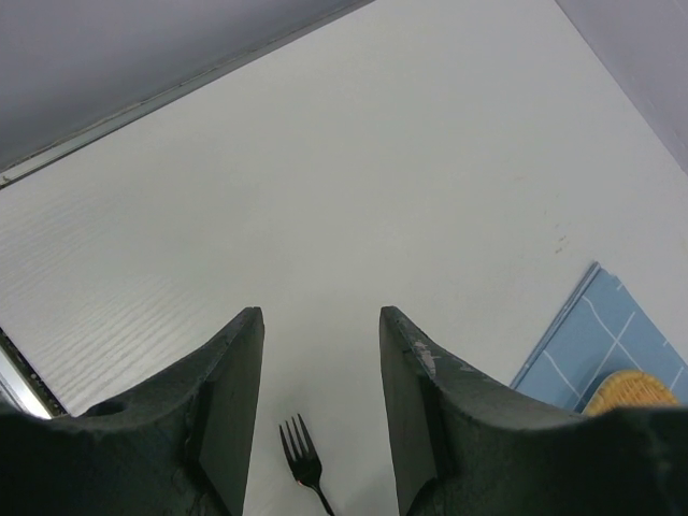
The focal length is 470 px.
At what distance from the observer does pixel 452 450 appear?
66mm

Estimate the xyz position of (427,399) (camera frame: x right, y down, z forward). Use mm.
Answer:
(14, 24, 80)

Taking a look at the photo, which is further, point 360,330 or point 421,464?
point 360,330

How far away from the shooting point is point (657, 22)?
21.97 inches

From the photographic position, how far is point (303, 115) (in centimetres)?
43.2

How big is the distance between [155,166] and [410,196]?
9.15 inches

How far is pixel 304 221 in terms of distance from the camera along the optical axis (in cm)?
40.7

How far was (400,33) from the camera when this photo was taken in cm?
49.7

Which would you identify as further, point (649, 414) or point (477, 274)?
point (477, 274)

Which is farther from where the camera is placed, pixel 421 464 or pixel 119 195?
pixel 119 195

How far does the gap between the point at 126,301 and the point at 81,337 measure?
0.127 ft

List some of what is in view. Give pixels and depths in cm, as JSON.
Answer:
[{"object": "fork", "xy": [302, 457], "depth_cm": 35.7}]

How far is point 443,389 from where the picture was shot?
0.269 ft

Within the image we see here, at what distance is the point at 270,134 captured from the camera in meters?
0.415

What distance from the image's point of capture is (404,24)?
50.3 cm

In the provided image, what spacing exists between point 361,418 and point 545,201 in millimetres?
311

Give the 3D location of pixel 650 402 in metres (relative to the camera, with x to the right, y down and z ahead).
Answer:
(0.307, 0.145, 0.472)

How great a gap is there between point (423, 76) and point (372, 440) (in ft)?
1.197
